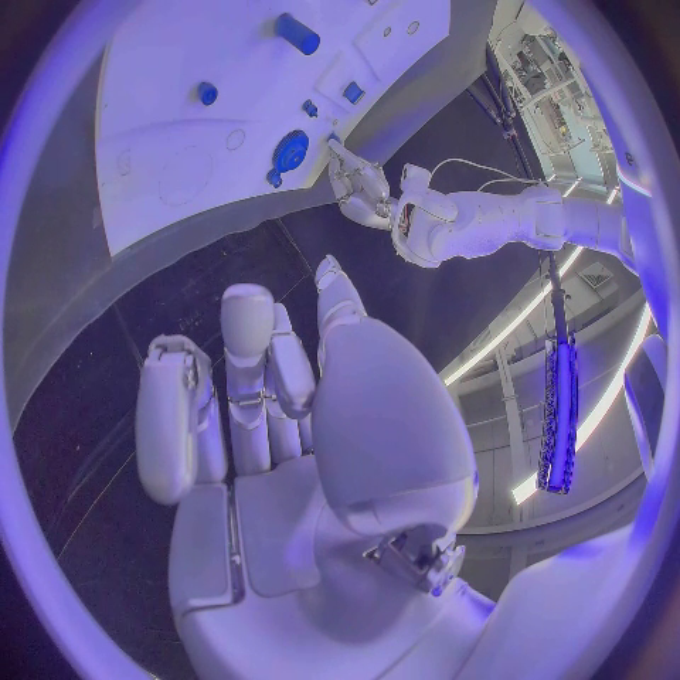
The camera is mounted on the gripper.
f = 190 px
Question: Depth reading at pixel (268, 238)? I need it in m. Answer in a sentence.
Answer: The estimated depth of pixel (268, 238) from the camera is 0.80m.

Question: Now find how far pixel (418, 303) is from pixel (306, 320). I need it in m. Answer in a sentence.
Answer: The estimated distance from pixel (418, 303) to pixel (306, 320) is 0.67m.

Question: From where this photo was taken, how far away is pixel (490, 414)? I need it in m. Answer in a sentence.
Answer: The picture puts pixel (490, 414) at a depth of 2.15m.

Question: Okay, how far behind pixel (306, 320) does pixel (437, 333) sit? I need it in m. Answer in a sentence.
Answer: The additional distance from the camera to pixel (437, 333), beyond pixel (306, 320), is 0.23m.

Question: Quick one: depth of pixel (480, 318)? I need it in m. Answer in a sentence.
Answer: The estimated depth of pixel (480, 318) from the camera is 1.07m.

Question: Tell me the distance between the camera and pixel (471, 312). I need it in m. Answer in a sentence.
Answer: By my estimate, pixel (471, 312) is 1.06m from the camera.

Question: At what distance from the camera does pixel (418, 303) appear? I need it in m. Answer in a sentence.
Answer: From the lens, pixel (418, 303) is about 1.08m away.

